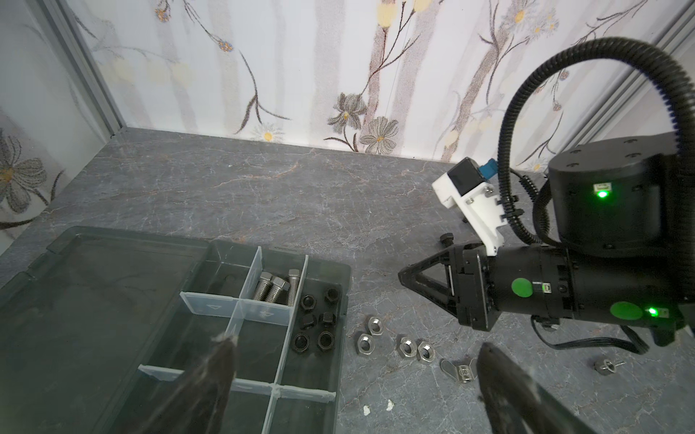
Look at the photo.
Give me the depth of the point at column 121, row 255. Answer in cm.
34.2 centimetres
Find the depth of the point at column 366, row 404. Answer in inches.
11.3 inches
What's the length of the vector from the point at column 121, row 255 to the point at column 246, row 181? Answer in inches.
8.4 inches
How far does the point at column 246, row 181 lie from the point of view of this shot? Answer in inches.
19.0 inches
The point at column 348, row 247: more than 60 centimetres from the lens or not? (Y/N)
N
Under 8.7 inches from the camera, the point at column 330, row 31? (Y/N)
N
